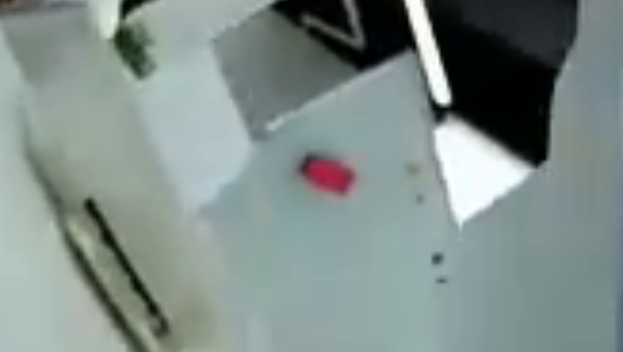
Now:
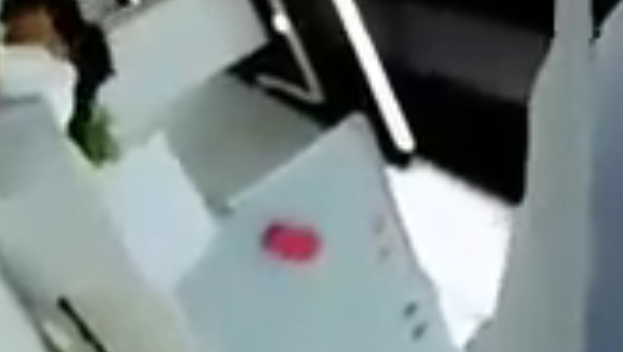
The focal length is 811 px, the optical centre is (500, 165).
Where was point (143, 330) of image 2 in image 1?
[165, 244]
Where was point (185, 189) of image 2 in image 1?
[225, 105]
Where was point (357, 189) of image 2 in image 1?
[396, 129]
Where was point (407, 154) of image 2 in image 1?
[443, 108]
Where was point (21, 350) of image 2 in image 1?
[39, 246]
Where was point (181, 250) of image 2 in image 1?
[215, 168]
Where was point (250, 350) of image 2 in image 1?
[271, 278]
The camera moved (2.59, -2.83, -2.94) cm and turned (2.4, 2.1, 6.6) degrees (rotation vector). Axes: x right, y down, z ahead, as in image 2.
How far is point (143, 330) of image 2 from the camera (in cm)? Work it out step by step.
Same point in image 1: (165, 244)
Lens distortion: too large to triangulate
Depth by eye ≈ 95.3 cm
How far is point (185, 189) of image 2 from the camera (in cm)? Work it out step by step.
Same point in image 1: (225, 105)
Lens distortion: too large to triangulate
Depth by eye ≈ 125.9 cm
